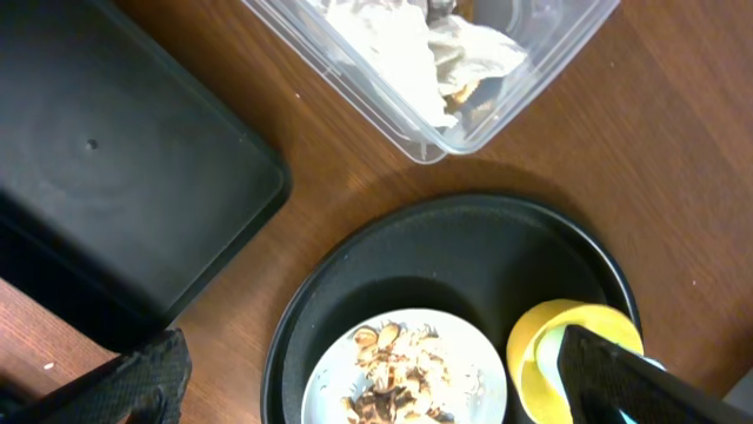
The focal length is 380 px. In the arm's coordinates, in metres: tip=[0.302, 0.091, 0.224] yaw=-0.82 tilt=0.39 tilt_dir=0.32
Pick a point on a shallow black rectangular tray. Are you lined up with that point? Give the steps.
Shallow black rectangular tray: at (145, 184)
Spot straight below the gripper: (330, 223)
Gap right in the image ≈ -0.143 m
Gap up in the image ≈ 0.033 m
Image right, in the arm's axes = (cos(yaw), sin(yaw)) = (cos(-0.82), sin(-0.82)) = (0.682, -0.731)
Image up, in the arm's axes = (-sin(yaw), cos(yaw)) = (0.731, 0.682)
Move = gap right × image right + gap up × image up = -0.143 × (0.682, -0.731) + 0.033 × (0.731, 0.682) = (-0.073, 0.127) m
Goal = tip + move = (0.302, 0.091) + (-0.073, 0.127) = (0.229, 0.218) m
Distance to move = √((-0.073)² + 0.127²) = 0.146 m
Lined up (within 0.02 m)? 0.146 ≥ 0.02, so no
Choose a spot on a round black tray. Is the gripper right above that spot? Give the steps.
Round black tray: at (472, 254)
Spot straight below the gripper: (330, 223)
Gap right in the image ≈ 0.128 m
Gap up in the image ≈ -0.030 m
Image right, in the arm's axes = (cos(yaw), sin(yaw)) = (cos(-0.82), sin(-0.82)) = (0.682, -0.731)
Image up, in the arm's axes = (-sin(yaw), cos(yaw)) = (0.731, 0.682)
Move = gap right × image right + gap up × image up = 0.128 × (0.682, -0.731) + (-0.030) × (0.731, 0.682) = (0.065, -0.114) m
Goal = tip + move = (0.302, 0.091) + (0.065, -0.114) = (0.367, -0.023) m
Distance to move = √(0.065² + (-0.114)²) = 0.131 m
Lined up (within 0.02 m)? 0.131 ≥ 0.02, so no
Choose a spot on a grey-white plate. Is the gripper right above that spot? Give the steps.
Grey-white plate: at (338, 381)
Spot straight below the gripper: (330, 223)
Gap right in the image ≈ 0.005 m
Gap up in the image ≈ -0.138 m
Image right, in the arm's axes = (cos(yaw), sin(yaw)) = (cos(-0.82), sin(-0.82)) = (0.682, -0.731)
Image up, in the arm's axes = (-sin(yaw), cos(yaw)) = (0.731, 0.682)
Move = gap right × image right + gap up × image up = 0.005 × (0.682, -0.731) + (-0.138) × (0.731, 0.682) = (-0.097, -0.098) m
Goal = tip + move = (0.302, 0.091) + (-0.097, -0.098) = (0.205, -0.007) m
Distance to move = √((-0.097)² + (-0.098)²) = 0.138 m
Lined up (within 0.02 m)? 0.138 ≥ 0.02, so no
